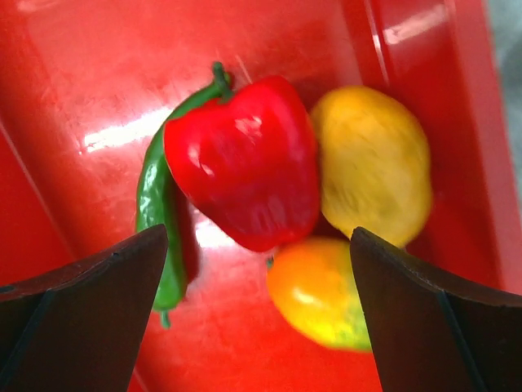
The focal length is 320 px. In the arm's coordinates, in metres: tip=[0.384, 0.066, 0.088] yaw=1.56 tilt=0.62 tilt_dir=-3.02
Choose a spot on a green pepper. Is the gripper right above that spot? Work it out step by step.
Green pepper: pixel (157, 187)
Spot straight below the gripper: (259, 223)
Offset right in the image ≈ -0.068 m
Offset up in the image ≈ 0.009 m
Image right, in the arm's axes = (cos(yaw), sin(yaw)) = (cos(1.56), sin(1.56)) = (0.011, 1.000)
Image up, in the arm's axes = (-sin(yaw), cos(yaw)) = (-1.000, 0.011)
Move = offset right · image right + offset up · image up = -0.068 · (0.011, 1.000) + 0.009 · (-1.000, 0.011) = (-0.010, -0.068) m
New position = tip + move = (0.384, 0.066) + (-0.010, -0.068) = (0.374, -0.002) m
Distance to move = √((-0.010)² + (-0.068)²) = 0.069 m
Lined up (within 0.02 m)? 0.069 ≥ 0.02, so no
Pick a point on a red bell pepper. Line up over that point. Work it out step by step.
Red bell pepper: pixel (241, 151)
Spot straight below the gripper: (259, 223)
Offset right in the image ≈ -0.006 m
Offset up in the image ≈ 0.038 m
Image right, in the arm's axes = (cos(yaw), sin(yaw)) = (cos(1.56), sin(1.56)) = (0.011, 1.000)
Image up, in the arm's axes = (-sin(yaw), cos(yaw)) = (-1.000, 0.011)
Move = offset right · image right + offset up · image up = -0.006 · (0.011, 1.000) + 0.038 · (-1.000, 0.011) = (-0.038, -0.006) m
New position = tip + move = (0.384, 0.066) + (-0.038, -0.006) = (0.346, 0.060) m
Distance to move = √((-0.038)² + (-0.006)²) = 0.038 m
Lined up before moving (within 0.02 m)? 0.038 ≥ 0.02, so no
